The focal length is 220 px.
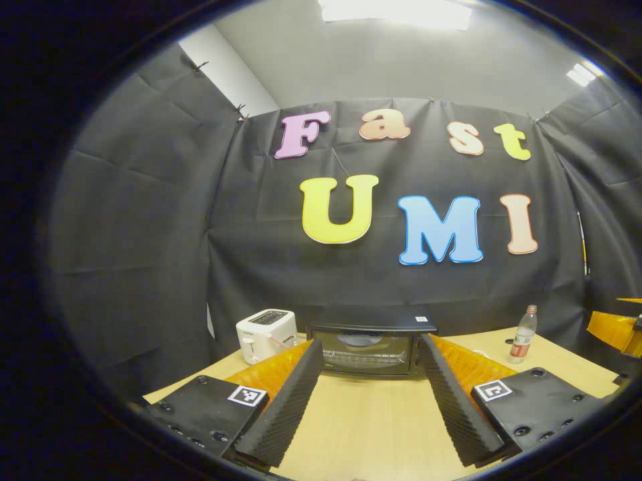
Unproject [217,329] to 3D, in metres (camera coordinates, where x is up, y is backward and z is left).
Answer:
(-0.541, -1.003, 0.609)

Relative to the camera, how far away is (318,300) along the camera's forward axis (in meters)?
0.883

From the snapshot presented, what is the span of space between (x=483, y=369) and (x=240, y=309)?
3.578 feet

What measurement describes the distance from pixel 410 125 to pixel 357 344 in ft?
3.826

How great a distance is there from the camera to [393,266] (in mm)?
816

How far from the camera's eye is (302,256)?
0.925m

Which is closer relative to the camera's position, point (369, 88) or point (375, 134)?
point (375, 134)

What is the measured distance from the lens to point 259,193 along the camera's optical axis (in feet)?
3.455

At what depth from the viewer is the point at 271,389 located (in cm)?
8.1

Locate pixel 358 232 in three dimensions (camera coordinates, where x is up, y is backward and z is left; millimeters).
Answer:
(39, -868, -154)

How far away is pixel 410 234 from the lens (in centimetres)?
81.8

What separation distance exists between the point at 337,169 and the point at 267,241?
50.4 cm

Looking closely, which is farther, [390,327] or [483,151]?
[483,151]

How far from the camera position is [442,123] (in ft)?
2.839

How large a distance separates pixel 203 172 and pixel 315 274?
860 millimetres

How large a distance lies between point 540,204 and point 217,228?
1.680 metres

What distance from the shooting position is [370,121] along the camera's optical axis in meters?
0.993

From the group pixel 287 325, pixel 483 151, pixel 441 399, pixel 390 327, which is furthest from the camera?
pixel 483 151

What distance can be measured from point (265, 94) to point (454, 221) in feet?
9.976

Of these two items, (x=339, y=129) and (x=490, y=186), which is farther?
(x=339, y=129)

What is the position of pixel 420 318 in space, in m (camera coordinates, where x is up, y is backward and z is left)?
(-0.243, -0.498, -0.262)

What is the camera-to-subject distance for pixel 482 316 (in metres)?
0.654

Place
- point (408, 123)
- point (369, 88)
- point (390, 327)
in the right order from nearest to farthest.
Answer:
point (390, 327)
point (408, 123)
point (369, 88)
